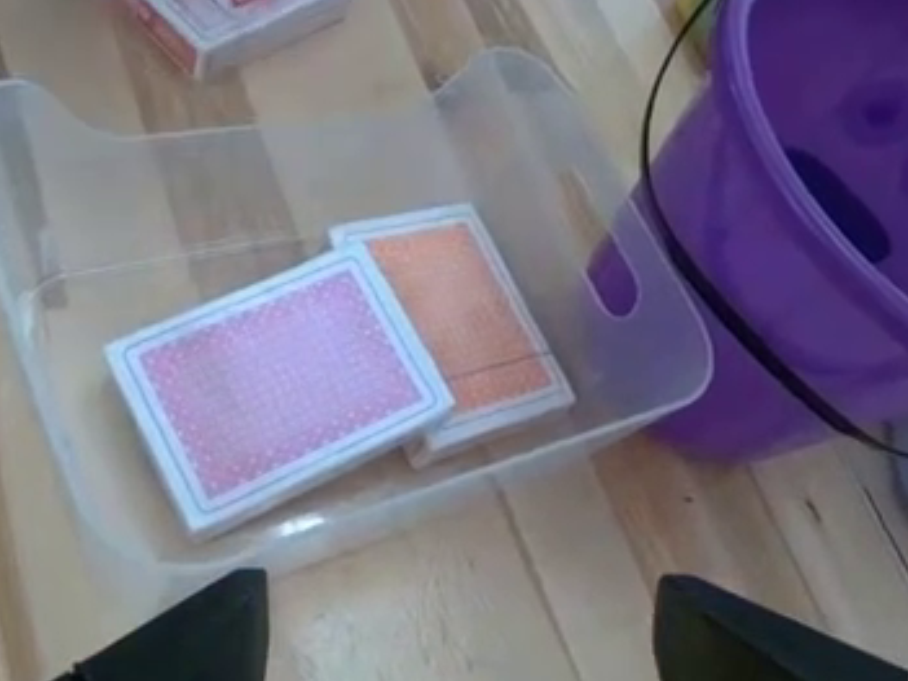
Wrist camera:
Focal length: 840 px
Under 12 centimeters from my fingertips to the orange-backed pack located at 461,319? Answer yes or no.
no
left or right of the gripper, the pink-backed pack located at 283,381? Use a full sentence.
Measured against the claw, the pink-backed pack located at 283,381 lies left.
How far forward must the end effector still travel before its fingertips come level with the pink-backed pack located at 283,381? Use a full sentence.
The approach depth from the fingertips to the pink-backed pack located at 283,381 is about 15.9 centimeters.
